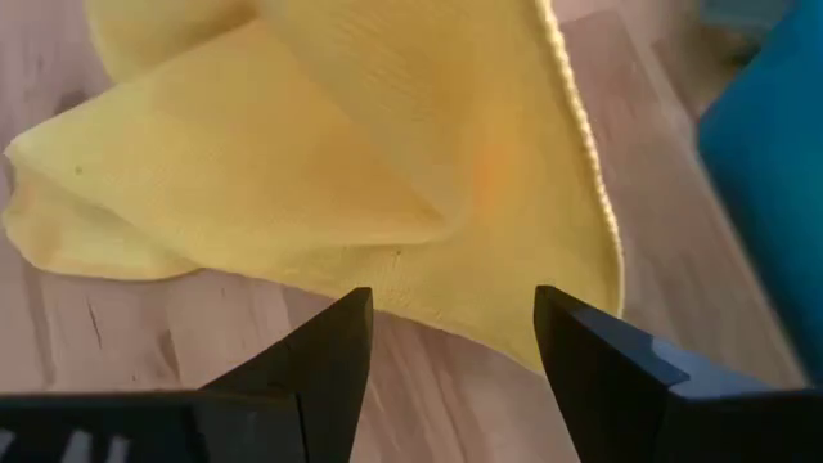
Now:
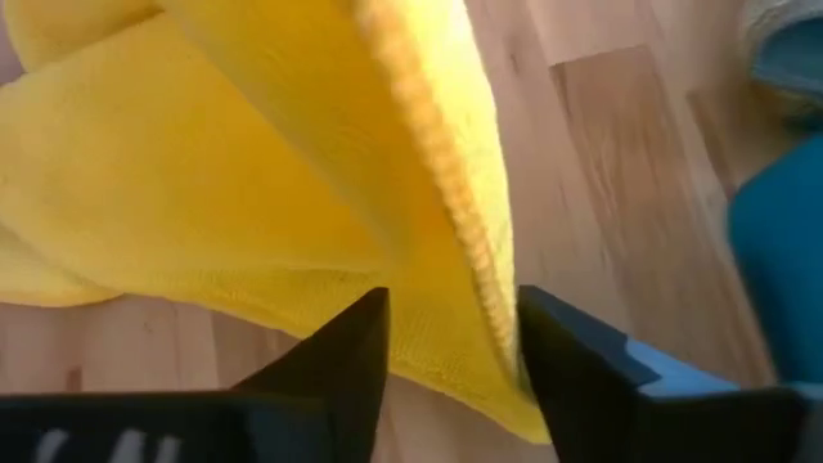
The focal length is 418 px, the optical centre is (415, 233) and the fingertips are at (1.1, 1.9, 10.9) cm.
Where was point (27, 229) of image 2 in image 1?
[119, 212]
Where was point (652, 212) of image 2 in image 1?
[636, 144]
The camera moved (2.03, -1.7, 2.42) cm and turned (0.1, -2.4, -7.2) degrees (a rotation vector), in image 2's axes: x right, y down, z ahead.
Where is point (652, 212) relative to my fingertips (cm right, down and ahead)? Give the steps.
In image 1: (636, 144)
Lens distortion: small
Corrected for the turn = (636, 144) rotated by (-0.1, 2.4, 7.2) degrees = (669, 173)
Parallax in y = 173 - 212 = -39 px
Pixels from centre = 173 - 233 = -60 px
Depth = (focal length × move down - pixels from centre × move ahead) / parallax = (418 × (-1.7) - (-60) × 2.42) / (-39) = (-710.6 - (-145.2)) / (-39) = -565.4 / (-39) = 14.5 cm
Right of the camera = (x - centre x) × depth / focal length = (652 - 415) × 14.5 / 418 = 8.2 cm
Down from the camera = (y - centre y) × depth / focal length = (212 - 233) × 14.5 / 418 = -0.7 cm
Offset = (right, down, depth) - fingertips = (8.2, -0.7, 14.5) - (1.1, 1.9, 10.9) = (7.1, -2.6, 3.6) cm
Between the fingers? no
